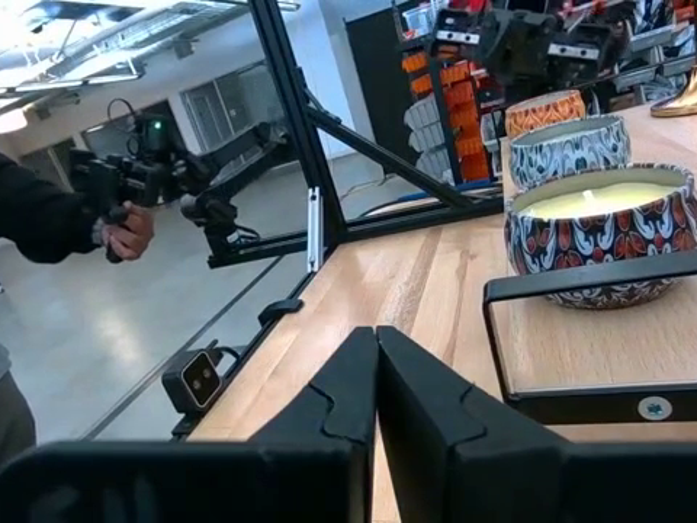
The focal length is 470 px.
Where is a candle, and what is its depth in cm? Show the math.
Position in the image: (613, 196)
Edge pixels: (527, 216), (673, 186)
Apparent size = √((673 - 527)² + (216 - 186)²) = 149 px
Actual size ≈ 5.0 cm
Depth = focal length × actual size / apparent size = 470 × 5.0 / 149 = 15.8 cm
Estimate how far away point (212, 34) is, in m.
5.37
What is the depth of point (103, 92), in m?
5.49
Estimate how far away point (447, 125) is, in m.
2.97
